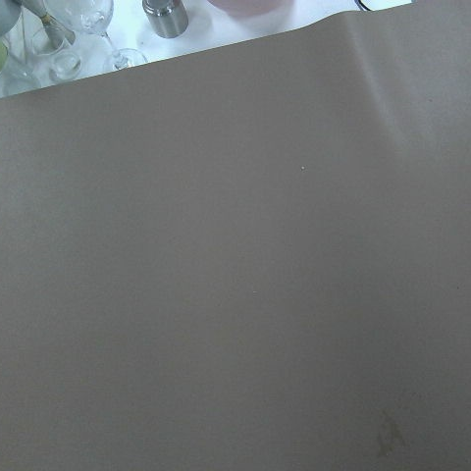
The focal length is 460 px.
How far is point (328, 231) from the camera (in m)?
0.502
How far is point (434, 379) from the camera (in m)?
0.452
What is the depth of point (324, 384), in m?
0.459
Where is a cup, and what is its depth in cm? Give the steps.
Position in the image: (56, 54)
Edge pixels: (42, 64), (70, 44)
Span in pixels = sqrt((70 - 42)**2 + (64 - 44)**2) = 34 px
Real span ~ 5.2 cm
Distance = focal length * real span / span in pixels = 460 * 5.2 / 34 = 70.4 cm
